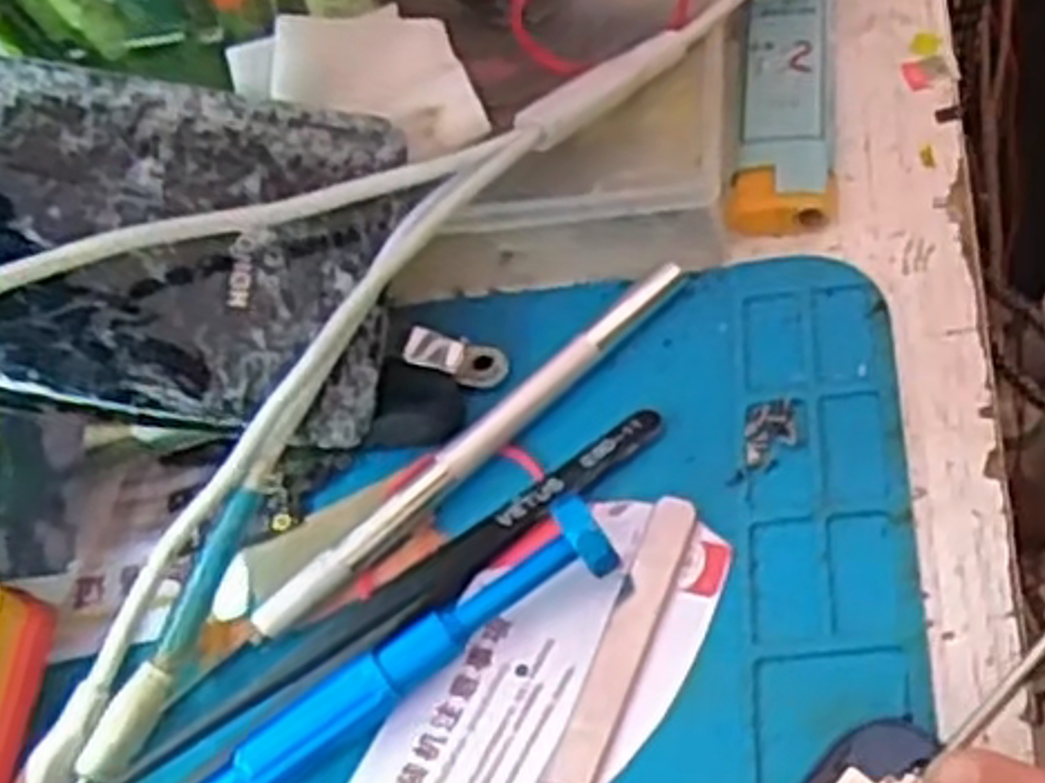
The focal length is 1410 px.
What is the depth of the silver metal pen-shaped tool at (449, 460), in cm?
28.9
